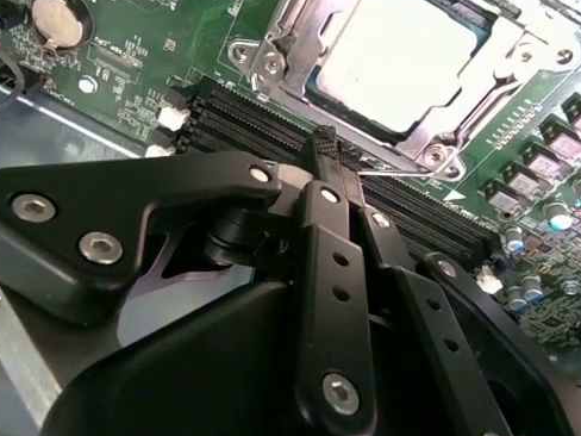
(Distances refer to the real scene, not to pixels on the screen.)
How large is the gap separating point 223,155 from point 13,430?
0.093 metres

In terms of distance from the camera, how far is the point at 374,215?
128 mm

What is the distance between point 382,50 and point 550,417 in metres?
0.113

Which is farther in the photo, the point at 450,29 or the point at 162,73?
the point at 162,73

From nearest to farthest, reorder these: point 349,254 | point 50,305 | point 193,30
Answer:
point 50,305
point 349,254
point 193,30

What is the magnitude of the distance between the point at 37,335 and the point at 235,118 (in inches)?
5.17

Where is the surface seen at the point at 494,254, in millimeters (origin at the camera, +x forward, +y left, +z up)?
(196, -84, -15)

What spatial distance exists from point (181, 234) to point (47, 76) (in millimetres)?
136

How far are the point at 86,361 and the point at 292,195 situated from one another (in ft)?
0.222

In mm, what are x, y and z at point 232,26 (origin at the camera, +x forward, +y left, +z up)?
(165, 21, 68)

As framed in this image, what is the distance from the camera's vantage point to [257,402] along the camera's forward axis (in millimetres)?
68

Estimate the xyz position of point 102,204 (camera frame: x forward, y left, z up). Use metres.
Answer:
(0.081, 0.033, 0.002)

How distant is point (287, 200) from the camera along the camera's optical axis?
120 millimetres

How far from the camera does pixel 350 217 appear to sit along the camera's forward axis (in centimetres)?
12.8

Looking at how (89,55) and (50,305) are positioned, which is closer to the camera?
(50,305)

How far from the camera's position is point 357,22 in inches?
5.85

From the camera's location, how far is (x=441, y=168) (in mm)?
183

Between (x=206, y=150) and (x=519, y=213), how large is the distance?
0.132m

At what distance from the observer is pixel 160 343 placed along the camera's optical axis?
6.9 centimetres

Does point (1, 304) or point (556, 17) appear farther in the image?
point (556, 17)

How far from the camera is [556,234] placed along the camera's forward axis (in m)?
0.198

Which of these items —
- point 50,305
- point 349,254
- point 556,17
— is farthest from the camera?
point 556,17

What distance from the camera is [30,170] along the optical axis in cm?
7.9
